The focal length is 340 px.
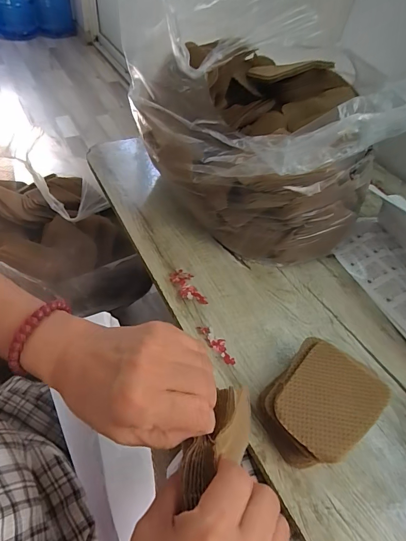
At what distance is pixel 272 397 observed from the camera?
1.320 feet

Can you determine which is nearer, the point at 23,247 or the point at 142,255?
the point at 142,255

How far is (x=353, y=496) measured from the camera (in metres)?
0.380

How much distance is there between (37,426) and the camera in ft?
1.269

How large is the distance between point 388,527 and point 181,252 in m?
0.422

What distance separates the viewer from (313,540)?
1.157 ft

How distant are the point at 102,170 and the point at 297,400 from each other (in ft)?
1.798

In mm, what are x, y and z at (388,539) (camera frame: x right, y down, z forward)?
(185, 268, 360)

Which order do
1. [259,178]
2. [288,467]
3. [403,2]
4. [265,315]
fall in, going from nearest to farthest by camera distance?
1. [288,467]
2. [259,178]
3. [265,315]
4. [403,2]

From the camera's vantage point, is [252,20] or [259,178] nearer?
[259,178]

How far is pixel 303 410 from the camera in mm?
390

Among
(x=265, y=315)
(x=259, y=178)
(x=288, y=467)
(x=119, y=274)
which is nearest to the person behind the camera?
(x=288, y=467)

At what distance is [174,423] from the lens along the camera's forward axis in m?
0.213

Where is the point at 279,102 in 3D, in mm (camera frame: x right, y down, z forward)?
(132, -290, 590)

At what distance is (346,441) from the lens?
14.73 inches

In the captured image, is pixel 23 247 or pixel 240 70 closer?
pixel 240 70

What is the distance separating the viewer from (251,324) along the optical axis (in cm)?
50.0

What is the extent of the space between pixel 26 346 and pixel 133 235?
34.0 centimetres

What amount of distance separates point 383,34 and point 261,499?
1156mm

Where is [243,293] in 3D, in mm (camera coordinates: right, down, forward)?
(62, 35, 533)

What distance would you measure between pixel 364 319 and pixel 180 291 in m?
0.280

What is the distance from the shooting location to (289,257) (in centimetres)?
55.2

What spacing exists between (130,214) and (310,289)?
33.3 centimetres
